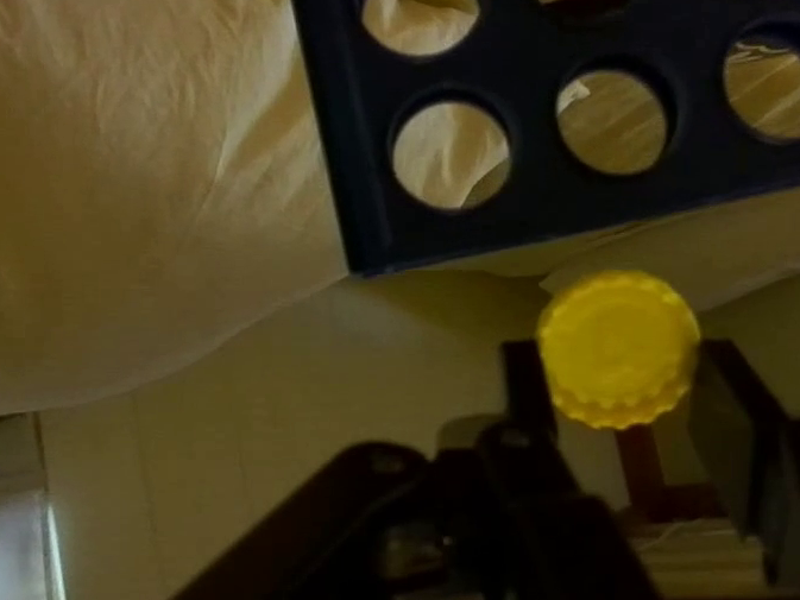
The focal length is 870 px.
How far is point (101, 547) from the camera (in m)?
1.240
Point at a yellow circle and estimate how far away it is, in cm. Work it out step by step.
Pixel: (618, 330)
Opposite edges: (602, 274), (639, 423)
Apparent size = sqrt((639 - 602)^2 + (423 - 274)^2) = 154 px
Physical size: about 2.9 cm
Depth = focal length * physical size / apparent size = 870 * 2.9 / 154 = 16.4 cm
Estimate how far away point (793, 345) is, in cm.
205.1
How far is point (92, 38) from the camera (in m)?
0.398
